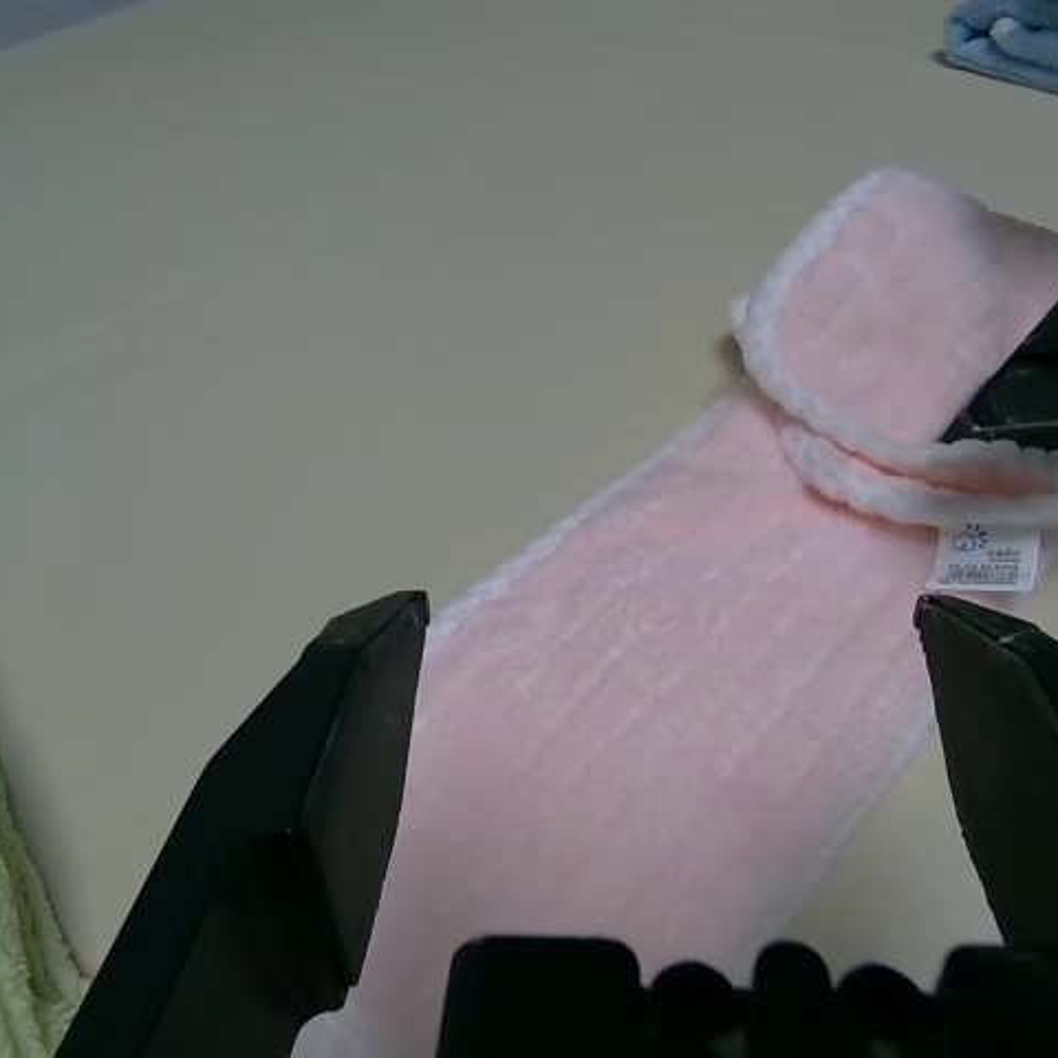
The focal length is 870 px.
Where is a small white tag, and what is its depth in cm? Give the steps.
Position in the image: (995, 558)
Edge pixels: (935, 558), (1039, 558)
Span in the image = 1039 - 935 = 104 px
Actual span ≈ 2.7 cm
Depth = focal length · actual span / span in the image = 870 · 2.7 / 104 = 22.6 cm
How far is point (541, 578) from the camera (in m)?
0.26
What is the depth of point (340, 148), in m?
0.52
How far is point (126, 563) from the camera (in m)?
0.29
